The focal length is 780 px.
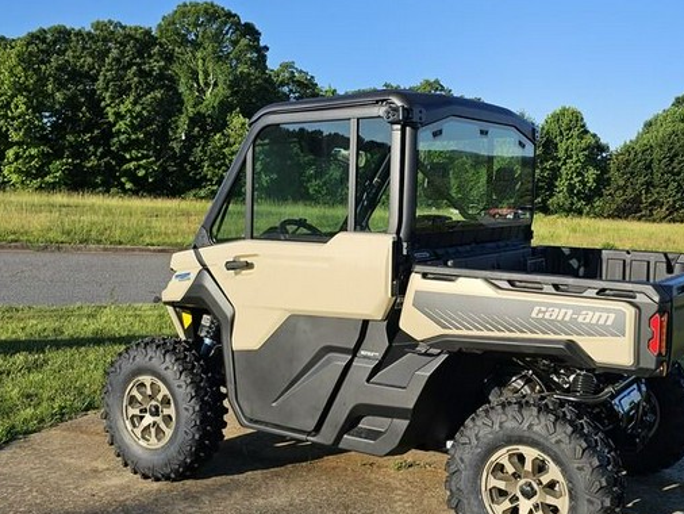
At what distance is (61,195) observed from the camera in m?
29.1

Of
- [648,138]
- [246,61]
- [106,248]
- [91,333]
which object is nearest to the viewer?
[91,333]

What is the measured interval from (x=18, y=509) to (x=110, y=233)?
1776cm

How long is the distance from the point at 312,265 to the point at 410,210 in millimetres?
581

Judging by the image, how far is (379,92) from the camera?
3780 millimetres

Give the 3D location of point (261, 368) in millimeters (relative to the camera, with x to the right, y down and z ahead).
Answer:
(-414, 587, 4198)

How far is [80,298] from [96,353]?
4.43 metres

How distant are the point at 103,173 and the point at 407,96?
49852 millimetres

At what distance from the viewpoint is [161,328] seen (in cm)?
949

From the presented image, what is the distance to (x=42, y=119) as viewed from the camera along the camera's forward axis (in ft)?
163

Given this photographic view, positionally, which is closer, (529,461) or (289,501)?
(529,461)

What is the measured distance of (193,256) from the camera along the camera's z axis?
4503 millimetres

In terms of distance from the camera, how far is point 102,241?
20759mm

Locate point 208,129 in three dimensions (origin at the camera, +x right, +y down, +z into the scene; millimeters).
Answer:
(-8959, -8760, 54853)

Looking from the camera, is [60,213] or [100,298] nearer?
[100,298]

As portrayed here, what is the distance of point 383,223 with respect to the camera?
376 cm

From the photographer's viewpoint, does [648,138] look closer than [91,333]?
No

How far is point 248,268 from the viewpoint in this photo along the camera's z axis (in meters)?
4.18

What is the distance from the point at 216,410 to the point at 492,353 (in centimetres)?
162

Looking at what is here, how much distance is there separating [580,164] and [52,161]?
47388mm

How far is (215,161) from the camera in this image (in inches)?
1913

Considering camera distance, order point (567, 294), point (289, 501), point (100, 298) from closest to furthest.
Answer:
point (567, 294) → point (289, 501) → point (100, 298)

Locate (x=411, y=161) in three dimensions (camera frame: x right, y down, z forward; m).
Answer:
(0.33, -0.45, 3.65)
